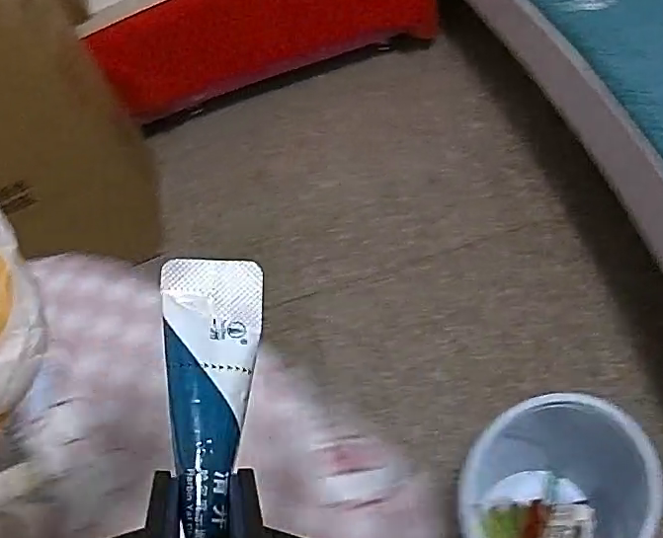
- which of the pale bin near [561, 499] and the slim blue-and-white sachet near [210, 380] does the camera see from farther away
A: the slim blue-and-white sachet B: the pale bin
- B
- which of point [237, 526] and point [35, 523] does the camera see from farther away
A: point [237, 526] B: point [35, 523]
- B
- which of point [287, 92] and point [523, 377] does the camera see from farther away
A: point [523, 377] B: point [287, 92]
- B
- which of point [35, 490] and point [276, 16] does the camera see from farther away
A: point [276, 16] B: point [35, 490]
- A
